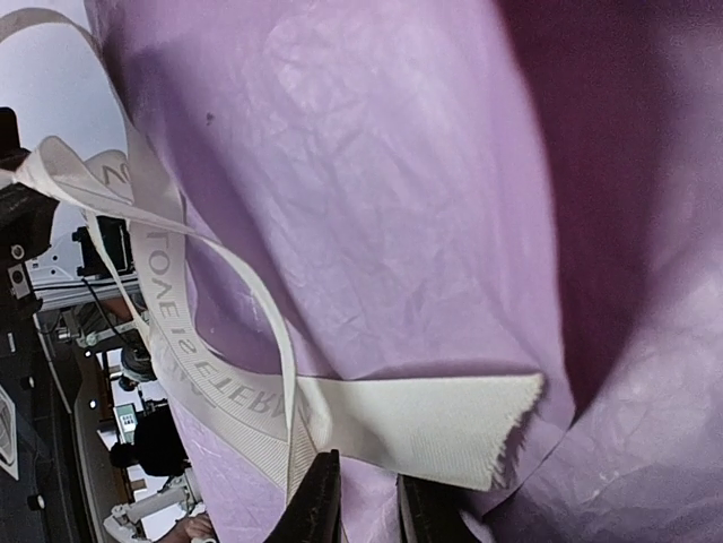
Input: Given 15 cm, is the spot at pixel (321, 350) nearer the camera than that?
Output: yes
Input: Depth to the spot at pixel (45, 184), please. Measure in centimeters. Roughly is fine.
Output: 8 cm
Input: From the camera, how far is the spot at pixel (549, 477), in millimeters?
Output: 59 mm
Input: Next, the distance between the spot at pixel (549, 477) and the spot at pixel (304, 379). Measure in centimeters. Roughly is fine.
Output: 7 cm
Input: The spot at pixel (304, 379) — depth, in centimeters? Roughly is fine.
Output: 10 cm
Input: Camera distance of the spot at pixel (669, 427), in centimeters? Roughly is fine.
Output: 4 cm
